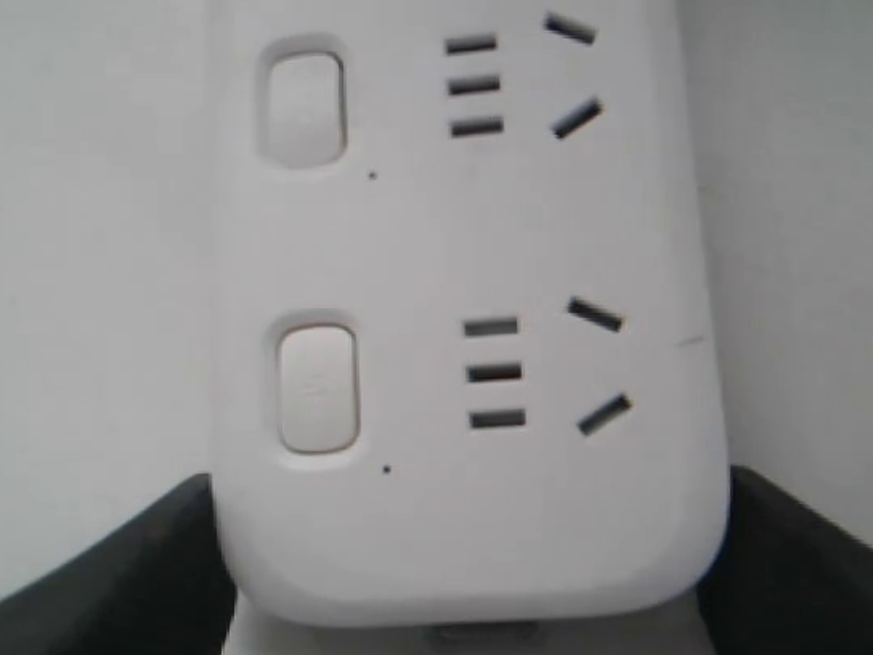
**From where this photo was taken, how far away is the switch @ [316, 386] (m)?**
Approximately 0.105 metres.

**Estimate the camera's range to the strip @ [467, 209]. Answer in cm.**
Approximately 10.6 centimetres.

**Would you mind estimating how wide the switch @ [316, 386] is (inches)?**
Approximately 0.4 inches.

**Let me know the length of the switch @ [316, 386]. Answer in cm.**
Approximately 1.7 centimetres.

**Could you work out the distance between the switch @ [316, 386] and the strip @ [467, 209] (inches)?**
Approximately 1.2 inches.

